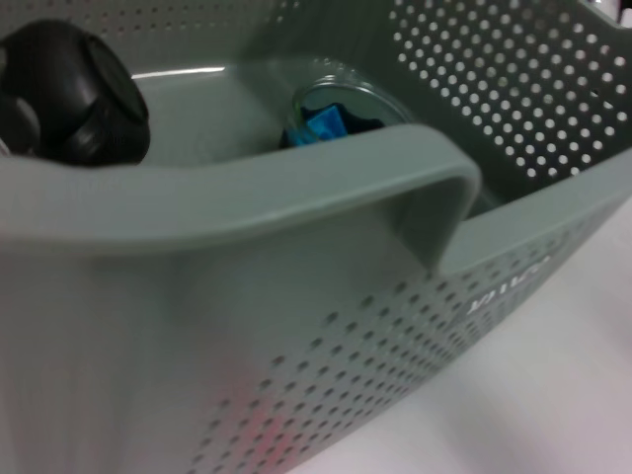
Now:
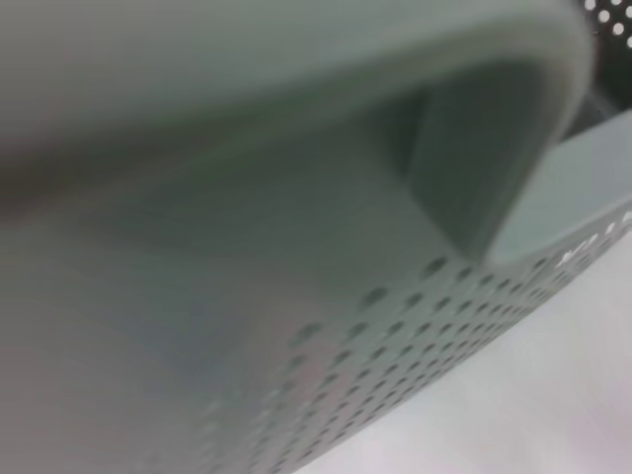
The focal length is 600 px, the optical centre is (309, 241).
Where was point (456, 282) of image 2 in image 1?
[408, 307]
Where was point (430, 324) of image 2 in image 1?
[386, 342]
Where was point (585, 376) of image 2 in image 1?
[488, 419]
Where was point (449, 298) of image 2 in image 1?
[402, 320]
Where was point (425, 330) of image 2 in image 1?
[382, 347]
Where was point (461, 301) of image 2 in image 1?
[408, 325]
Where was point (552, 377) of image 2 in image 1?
[463, 419]
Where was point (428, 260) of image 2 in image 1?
[397, 282]
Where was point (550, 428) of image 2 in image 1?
[462, 459]
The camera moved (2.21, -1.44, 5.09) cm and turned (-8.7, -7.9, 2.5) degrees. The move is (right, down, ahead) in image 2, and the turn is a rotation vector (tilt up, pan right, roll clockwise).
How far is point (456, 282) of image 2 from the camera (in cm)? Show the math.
In image 1: (408, 307)
Lens distortion: small
Without the rotation = (408, 307) rotated by (8.7, 7.9, -2.5) degrees = (496, 210)
Shift in y = 210 - 282 = -72 px
Pixels from centre = 210 - 241 = -31 px
Depth = (focal length * move down - pixels from centre * move ahead) / shift = (600 * (-1.44) - (-31) * 5.09) / (-72) = (-864 - (-157.79)) / (-72) = -706.21 / (-72) = 9.8 cm
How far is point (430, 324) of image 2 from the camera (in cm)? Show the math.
In image 1: (386, 342)
Lens distortion: small
Without the rotation = (386, 342) rotated by (8.7, 7.9, -2.5) degrees = (473, 246)
Shift in y = 246 - 324 = -78 px
Pixels from centre = 246 - 241 = 5 px
Depth = (focal length * move down - pixels from centre * move ahead) / shift = (600 * (-1.44) - 5 * 5.09) / (-78) = (-864 - 25.45) / (-78) = -889.45 / (-78) = 11.4 cm
